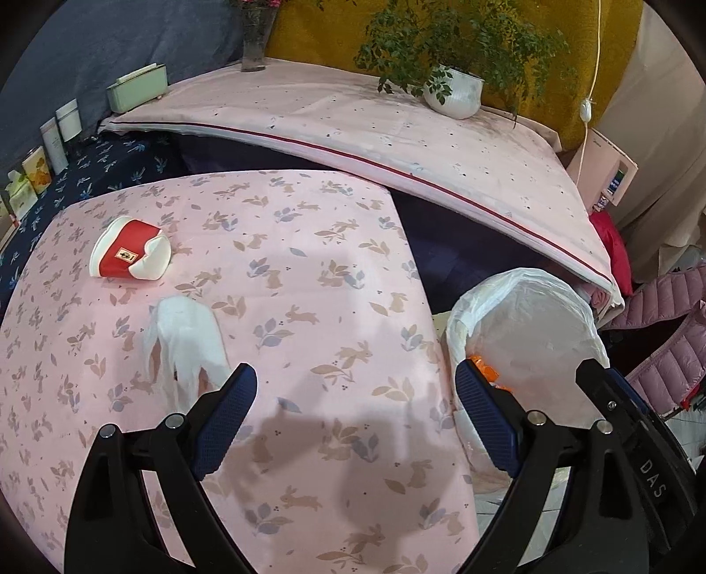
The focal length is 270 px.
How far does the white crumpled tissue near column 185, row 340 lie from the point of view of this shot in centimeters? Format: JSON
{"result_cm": 18.4}

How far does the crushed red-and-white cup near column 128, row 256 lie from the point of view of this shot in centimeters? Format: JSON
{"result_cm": 21.0}

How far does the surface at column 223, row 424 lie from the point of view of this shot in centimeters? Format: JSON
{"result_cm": 7.8}

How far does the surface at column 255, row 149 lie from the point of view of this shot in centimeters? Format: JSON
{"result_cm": 41.7}

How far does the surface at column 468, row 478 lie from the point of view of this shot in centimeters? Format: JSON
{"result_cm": 16.7}

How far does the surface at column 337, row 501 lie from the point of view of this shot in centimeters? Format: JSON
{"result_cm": 15.1}

